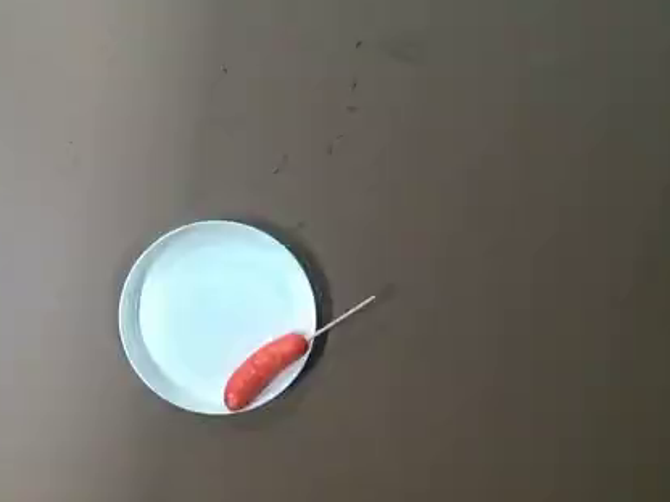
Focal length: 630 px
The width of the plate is 182 millimetres.
